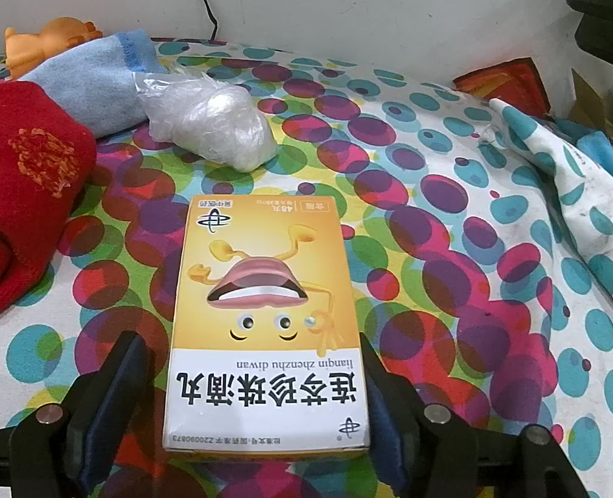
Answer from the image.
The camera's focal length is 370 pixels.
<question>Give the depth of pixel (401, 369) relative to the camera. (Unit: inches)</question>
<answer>about 5.0 in</answer>
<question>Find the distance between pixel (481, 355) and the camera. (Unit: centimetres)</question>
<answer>about 13.3 cm</answer>
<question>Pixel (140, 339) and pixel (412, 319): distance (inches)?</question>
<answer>about 3.9 in</answer>
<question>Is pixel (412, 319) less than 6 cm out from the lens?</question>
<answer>no</answer>
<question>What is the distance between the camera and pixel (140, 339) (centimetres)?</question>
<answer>about 10.3 cm</answer>
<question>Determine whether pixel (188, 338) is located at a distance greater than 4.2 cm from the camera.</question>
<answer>yes</answer>
